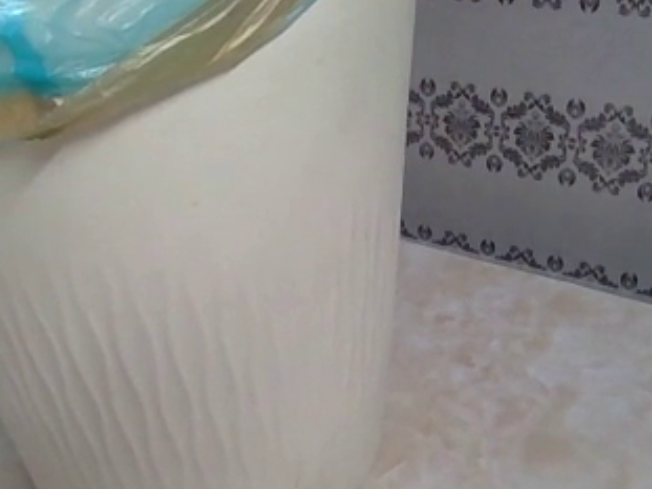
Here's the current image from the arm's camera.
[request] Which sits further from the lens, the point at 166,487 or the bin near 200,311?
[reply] The point at 166,487.
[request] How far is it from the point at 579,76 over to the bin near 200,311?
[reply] 15.9 inches.
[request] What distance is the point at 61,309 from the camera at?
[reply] 12.1 inches.
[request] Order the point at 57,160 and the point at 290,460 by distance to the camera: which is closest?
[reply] The point at 57,160.
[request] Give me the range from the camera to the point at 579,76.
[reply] 24.2 inches.
